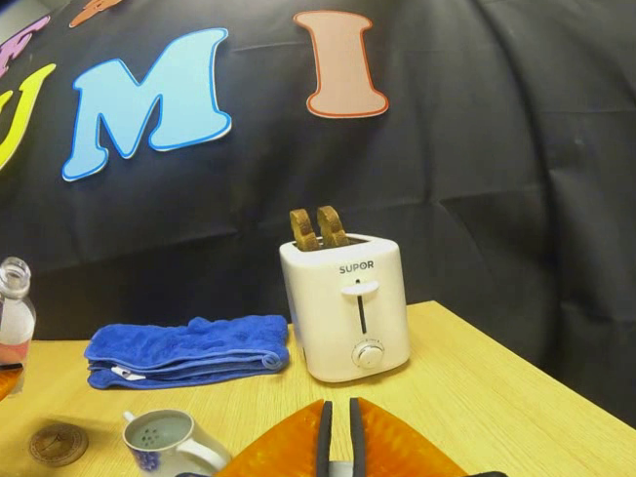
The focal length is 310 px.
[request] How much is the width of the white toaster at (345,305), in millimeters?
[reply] 124 mm
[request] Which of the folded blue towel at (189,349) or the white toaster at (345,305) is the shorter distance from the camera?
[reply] the white toaster
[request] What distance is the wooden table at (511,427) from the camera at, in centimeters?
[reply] 19.9 cm
